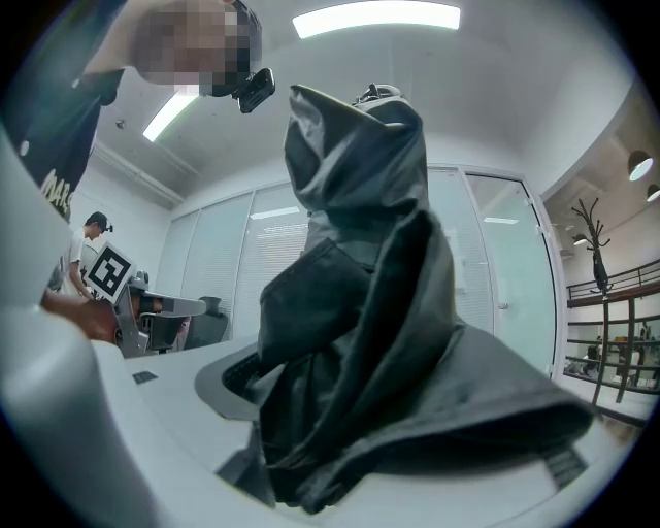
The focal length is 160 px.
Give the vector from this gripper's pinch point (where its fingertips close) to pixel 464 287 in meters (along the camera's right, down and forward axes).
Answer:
(0.941, 0.127, 0.774)

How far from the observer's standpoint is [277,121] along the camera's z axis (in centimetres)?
168.9

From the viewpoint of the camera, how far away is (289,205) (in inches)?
55.15

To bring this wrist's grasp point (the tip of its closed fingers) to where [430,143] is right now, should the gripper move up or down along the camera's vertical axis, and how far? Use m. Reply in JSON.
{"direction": "up", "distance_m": 1.241}

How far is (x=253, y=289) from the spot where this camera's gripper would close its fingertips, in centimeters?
136.1

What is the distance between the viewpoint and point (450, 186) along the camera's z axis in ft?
3.489

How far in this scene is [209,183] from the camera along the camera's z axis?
1908 millimetres

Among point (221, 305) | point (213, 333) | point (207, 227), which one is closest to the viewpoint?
point (213, 333)

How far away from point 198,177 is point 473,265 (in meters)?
3.905

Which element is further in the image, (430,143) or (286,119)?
(286,119)

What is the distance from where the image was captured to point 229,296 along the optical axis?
1316 mm

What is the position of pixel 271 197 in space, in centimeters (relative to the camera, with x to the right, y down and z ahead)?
(-60.5, -65.9, 148.2)

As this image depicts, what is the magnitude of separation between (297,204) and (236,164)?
141.8cm

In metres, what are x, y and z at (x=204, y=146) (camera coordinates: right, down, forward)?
(-2.082, -1.898, 1.801)

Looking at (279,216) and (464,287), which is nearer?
(464,287)

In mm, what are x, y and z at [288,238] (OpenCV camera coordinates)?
(-365, -196, 1312)

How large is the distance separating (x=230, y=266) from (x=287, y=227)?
70.7 centimetres

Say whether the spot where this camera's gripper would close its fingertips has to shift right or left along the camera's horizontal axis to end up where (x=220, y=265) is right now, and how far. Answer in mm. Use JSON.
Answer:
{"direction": "left", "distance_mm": 1152}

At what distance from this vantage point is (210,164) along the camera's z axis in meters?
2.075

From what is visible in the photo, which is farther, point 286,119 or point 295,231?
point 286,119

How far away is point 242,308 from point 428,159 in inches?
86.20

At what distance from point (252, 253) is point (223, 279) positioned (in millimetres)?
435

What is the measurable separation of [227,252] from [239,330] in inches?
31.54

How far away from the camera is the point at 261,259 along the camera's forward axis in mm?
1325

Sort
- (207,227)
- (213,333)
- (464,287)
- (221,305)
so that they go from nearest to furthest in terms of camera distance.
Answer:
(464,287), (213,333), (221,305), (207,227)

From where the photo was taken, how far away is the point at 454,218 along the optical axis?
3.287 ft

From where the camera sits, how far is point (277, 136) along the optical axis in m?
1.727
